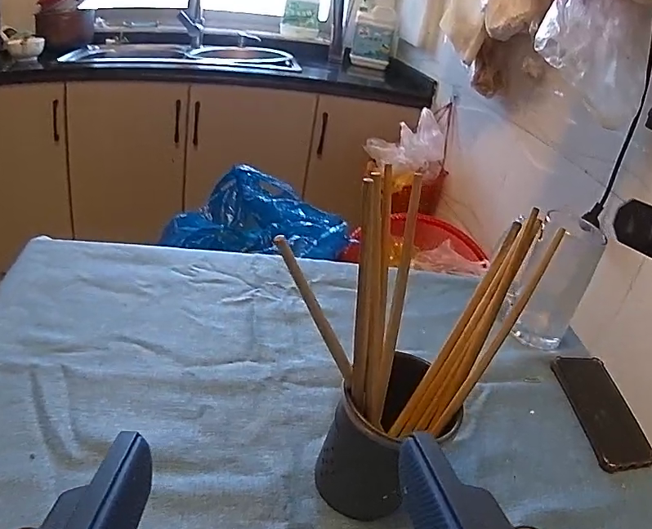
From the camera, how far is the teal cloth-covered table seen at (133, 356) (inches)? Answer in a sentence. The teal cloth-covered table seen at (133, 356) lies at roughly 16.9in from the camera.
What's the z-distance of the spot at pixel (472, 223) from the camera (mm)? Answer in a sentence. From the viewpoint of this photo, the spot at pixel (472, 223) is 1190mm away.
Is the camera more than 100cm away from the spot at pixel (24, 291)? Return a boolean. false
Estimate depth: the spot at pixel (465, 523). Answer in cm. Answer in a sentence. The spot at pixel (465, 523) has a depth from the camera of 8.7cm.
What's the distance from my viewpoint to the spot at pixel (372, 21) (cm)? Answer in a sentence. The depth of the spot at pixel (372, 21) is 168.9cm.
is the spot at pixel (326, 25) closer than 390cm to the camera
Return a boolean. true
